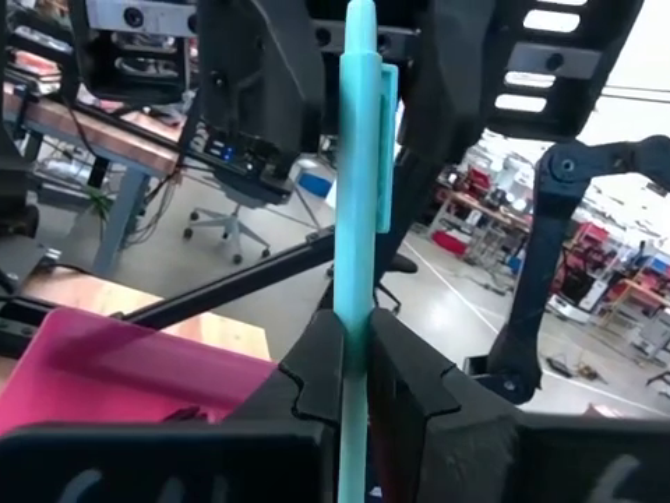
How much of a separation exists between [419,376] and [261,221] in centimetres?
384.1

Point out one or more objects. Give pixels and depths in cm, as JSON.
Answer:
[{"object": "light-blue pen", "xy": [356, 210], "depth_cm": 9.8}]

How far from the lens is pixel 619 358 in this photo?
14.643ft

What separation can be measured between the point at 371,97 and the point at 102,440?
83 millimetres

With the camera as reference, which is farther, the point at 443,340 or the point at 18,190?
the point at 443,340

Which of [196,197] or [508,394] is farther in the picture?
[196,197]

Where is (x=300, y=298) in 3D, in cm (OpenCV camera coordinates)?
(-23.4, 31.4, 303.2)

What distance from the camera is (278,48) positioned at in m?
0.104

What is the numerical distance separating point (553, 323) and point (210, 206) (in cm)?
356.3

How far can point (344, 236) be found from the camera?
99 mm

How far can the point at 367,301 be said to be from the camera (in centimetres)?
9.9

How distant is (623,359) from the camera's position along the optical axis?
449.9 centimetres

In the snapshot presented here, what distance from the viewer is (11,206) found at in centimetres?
39.5

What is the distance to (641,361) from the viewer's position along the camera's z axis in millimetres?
4418

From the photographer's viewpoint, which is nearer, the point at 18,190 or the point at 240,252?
the point at 18,190

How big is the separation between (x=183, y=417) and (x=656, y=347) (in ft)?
16.930

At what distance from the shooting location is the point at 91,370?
41.1 cm

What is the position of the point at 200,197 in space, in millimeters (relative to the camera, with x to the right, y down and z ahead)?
(-1124, -447, 3717)
